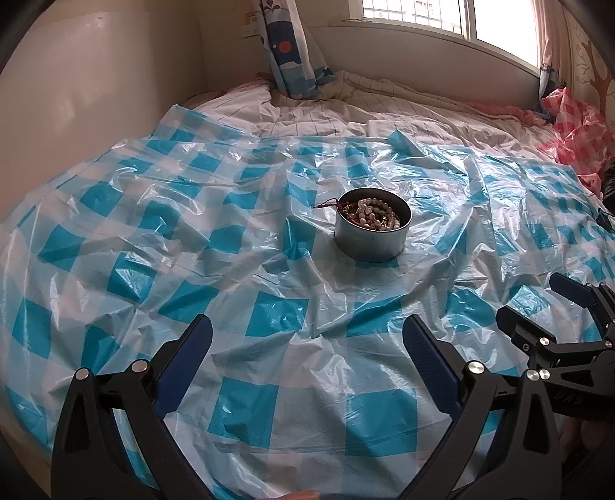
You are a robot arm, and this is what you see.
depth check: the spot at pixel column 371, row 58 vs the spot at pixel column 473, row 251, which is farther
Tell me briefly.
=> I think the spot at pixel column 371, row 58.
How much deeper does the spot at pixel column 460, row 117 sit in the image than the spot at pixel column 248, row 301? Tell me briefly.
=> I'd say 473 millimetres.
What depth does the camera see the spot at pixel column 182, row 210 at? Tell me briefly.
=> About 321 millimetres from the camera.
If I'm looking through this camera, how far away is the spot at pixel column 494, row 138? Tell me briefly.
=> About 605 millimetres.
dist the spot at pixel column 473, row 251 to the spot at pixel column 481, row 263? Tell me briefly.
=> Estimated: 21 millimetres.
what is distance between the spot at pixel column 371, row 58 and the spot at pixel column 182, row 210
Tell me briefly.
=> It's about 1075 millimetres.
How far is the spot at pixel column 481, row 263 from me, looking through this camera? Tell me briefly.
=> Estimated at 247 millimetres.
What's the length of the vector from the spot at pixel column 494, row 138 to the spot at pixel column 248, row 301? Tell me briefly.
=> ~974 millimetres
